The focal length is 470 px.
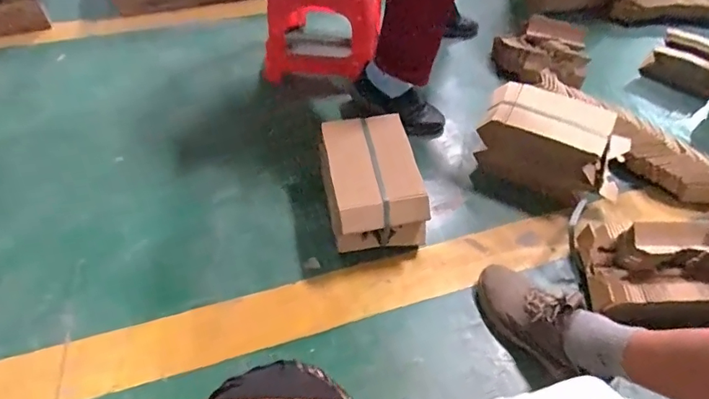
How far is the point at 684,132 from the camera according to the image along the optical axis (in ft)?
3.78

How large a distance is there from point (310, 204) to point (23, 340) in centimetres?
54.2

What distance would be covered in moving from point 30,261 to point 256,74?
72.9cm

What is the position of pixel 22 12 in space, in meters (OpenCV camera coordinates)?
(-0.973, -0.547, 1.373)

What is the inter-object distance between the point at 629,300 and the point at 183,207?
2.788ft

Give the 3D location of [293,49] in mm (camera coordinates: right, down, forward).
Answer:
(-164, -403, 1264)

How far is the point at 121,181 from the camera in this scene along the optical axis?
1.00 m

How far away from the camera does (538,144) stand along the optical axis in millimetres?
927

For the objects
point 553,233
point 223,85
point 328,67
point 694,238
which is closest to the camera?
point 694,238

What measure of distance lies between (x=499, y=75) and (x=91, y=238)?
3.484ft

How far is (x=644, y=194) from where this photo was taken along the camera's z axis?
3.349 feet

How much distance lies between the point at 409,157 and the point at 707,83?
0.95m

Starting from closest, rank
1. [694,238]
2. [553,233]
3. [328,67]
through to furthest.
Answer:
[694,238] < [553,233] < [328,67]

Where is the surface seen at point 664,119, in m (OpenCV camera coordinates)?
(0.776, -0.200, 1.175)

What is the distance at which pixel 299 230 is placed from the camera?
0.93 metres

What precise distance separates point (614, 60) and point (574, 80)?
0.16m

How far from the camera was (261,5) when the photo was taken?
62.64 inches

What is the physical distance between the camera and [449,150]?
1109mm

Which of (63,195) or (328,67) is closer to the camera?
(63,195)

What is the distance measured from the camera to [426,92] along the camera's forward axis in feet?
3.91

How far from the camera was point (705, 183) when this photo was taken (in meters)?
0.95

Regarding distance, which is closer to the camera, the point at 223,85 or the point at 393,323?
the point at 393,323

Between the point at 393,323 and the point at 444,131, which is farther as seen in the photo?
the point at 444,131
